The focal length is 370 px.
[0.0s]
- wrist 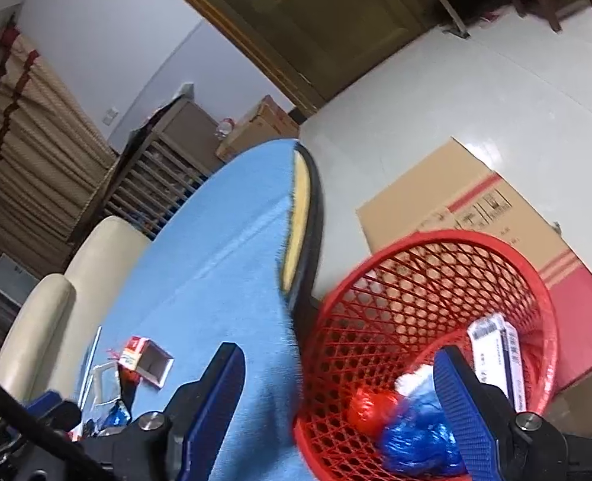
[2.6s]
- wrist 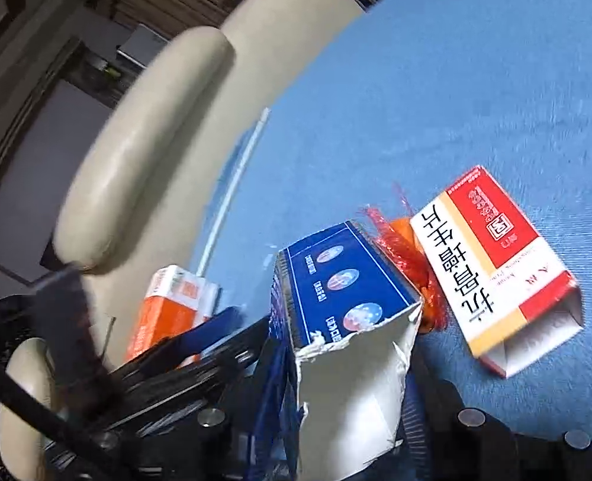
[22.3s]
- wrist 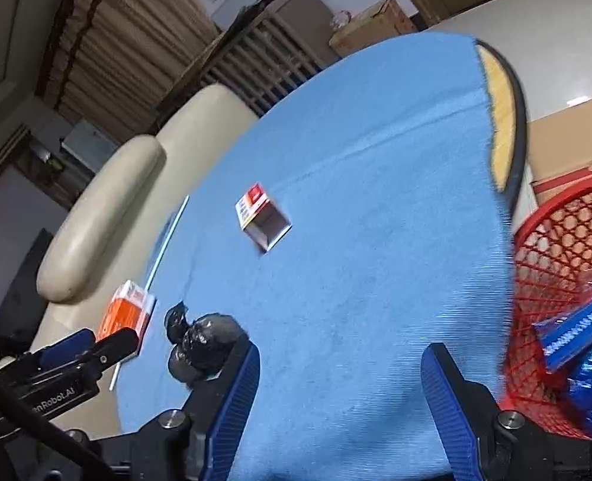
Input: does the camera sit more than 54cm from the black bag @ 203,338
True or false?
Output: false
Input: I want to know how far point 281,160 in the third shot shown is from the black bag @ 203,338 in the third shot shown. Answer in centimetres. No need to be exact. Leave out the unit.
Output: 37
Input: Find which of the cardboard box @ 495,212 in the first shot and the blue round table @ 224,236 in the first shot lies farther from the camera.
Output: blue round table
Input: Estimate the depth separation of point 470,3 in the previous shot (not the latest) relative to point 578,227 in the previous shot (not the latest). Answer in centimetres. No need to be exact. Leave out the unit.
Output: 16
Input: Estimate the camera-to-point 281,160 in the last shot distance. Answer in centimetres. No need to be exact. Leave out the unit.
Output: 63
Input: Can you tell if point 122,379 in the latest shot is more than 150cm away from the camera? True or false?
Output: false
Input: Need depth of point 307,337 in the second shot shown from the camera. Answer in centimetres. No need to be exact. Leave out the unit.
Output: 10
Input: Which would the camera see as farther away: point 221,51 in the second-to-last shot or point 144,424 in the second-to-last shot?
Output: point 221,51 in the second-to-last shot
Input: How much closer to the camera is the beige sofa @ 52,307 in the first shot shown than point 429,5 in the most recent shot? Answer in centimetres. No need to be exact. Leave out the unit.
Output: 123
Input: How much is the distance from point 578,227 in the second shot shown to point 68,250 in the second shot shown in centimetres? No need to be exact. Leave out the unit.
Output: 72
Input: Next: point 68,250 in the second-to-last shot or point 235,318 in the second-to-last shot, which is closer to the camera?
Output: point 235,318 in the second-to-last shot
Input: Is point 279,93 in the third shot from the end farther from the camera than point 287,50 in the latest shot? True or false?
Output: true
